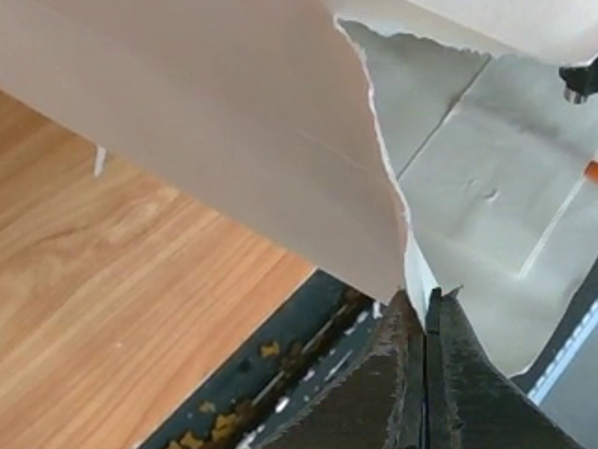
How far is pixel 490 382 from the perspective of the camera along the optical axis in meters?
0.10

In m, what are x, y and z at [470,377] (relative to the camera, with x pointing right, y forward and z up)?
(0.021, 0.098, -0.019)

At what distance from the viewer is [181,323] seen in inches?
14.11

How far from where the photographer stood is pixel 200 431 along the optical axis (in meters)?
0.38

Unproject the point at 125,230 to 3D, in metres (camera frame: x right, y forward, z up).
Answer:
(-0.069, 0.346, -0.002)

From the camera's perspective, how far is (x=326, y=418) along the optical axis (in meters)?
0.09

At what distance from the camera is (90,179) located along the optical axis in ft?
1.11

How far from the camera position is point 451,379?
9.8 centimetres

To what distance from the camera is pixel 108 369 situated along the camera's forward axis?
34.4cm

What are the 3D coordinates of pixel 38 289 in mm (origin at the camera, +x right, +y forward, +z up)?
(-98, 330, -25)

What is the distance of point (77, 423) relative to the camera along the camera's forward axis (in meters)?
0.34

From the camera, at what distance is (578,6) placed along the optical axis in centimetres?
9.0
